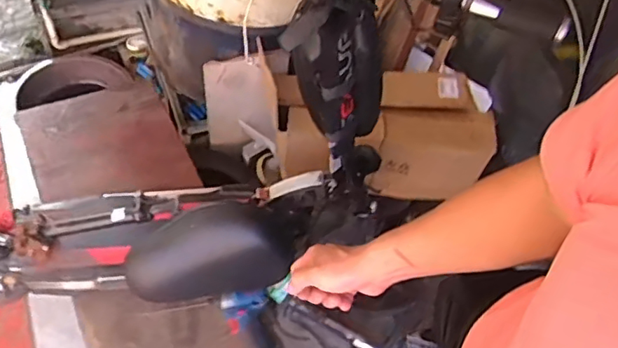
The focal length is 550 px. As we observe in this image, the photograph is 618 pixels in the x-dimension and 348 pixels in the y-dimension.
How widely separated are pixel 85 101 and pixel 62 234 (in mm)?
438

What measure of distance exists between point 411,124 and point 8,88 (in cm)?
135.0

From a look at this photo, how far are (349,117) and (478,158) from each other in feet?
2.009

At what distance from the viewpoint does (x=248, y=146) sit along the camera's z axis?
165.5cm

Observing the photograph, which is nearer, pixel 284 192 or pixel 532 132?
pixel 284 192

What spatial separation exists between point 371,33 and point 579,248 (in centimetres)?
58.8

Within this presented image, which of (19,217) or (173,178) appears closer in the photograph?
(19,217)

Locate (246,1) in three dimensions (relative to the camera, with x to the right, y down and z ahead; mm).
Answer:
(-151, -413, 1311)

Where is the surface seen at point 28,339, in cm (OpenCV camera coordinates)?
(-72.8, 43.0, 141.4)

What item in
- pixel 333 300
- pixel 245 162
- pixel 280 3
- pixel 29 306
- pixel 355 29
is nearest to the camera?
pixel 333 300

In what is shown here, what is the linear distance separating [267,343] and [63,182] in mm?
632

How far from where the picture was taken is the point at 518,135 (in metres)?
1.705

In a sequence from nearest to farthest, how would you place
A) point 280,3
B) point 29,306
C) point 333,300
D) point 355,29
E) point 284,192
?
point 333,300 < point 355,29 < point 284,192 < point 280,3 < point 29,306

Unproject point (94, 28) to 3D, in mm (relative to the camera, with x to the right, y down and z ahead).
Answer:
(-729, -495, 1857)

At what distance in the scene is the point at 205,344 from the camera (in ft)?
3.612

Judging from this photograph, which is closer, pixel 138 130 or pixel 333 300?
pixel 333 300

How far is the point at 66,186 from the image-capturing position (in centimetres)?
130.7

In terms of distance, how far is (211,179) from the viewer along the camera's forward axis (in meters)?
1.618

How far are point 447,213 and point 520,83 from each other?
1.185 meters

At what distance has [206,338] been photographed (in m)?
1.106

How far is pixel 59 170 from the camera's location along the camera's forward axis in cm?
130.9

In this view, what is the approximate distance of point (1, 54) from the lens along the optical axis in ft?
6.120

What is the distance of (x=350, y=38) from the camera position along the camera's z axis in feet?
2.581
